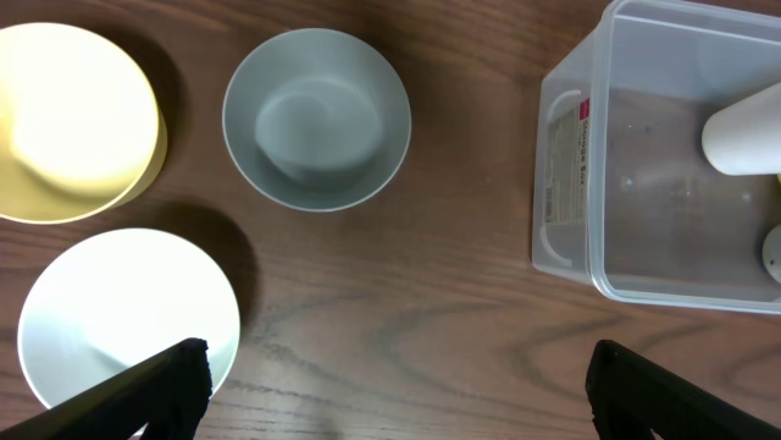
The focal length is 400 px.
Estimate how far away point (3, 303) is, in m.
0.260
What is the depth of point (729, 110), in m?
0.320
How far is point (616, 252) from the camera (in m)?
0.332
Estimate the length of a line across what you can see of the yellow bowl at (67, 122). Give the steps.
Actual size ≈ 11.5 cm
Edge pixels: (80, 28), (80, 218)
Size in the image = 218 - 28 = 190 px
